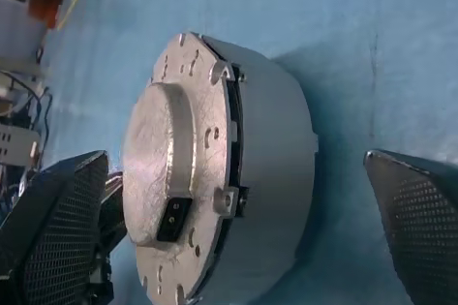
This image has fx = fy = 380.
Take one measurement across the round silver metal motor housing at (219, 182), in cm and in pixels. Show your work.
True span ≈ 7.6 cm
Opposite edges: (219, 42), (219, 304)
Span in pixels = 304 − 42 = 262 px
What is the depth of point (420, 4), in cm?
10.2
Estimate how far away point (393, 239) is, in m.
0.085
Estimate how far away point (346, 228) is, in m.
0.108
